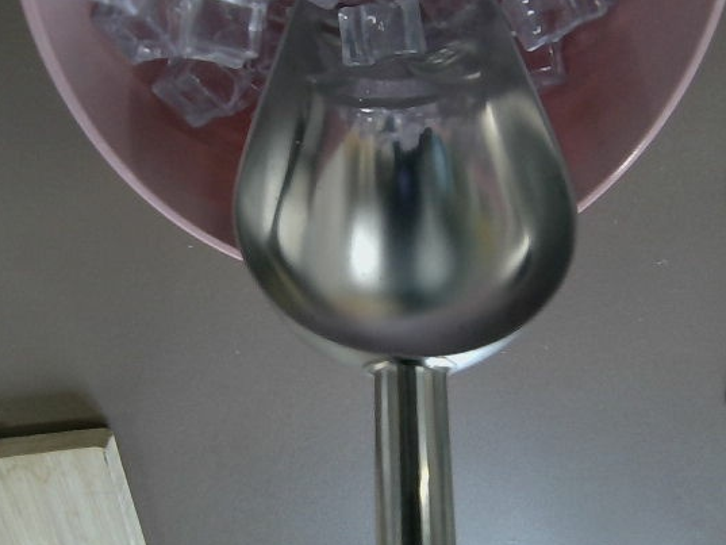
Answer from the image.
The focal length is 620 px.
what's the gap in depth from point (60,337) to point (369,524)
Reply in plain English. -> The gap is 0.08 m.
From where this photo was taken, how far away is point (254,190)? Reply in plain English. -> 0.14 m or so.
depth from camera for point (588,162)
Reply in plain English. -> Somewhere near 0.21 m.
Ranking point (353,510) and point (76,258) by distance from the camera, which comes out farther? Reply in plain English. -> Point (353,510) is the farther one.
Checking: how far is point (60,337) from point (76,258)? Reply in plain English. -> That's roughly 0.05 m.
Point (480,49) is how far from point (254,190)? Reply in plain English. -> Roughly 0.07 m.
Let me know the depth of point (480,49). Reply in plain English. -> Around 0.16 m.
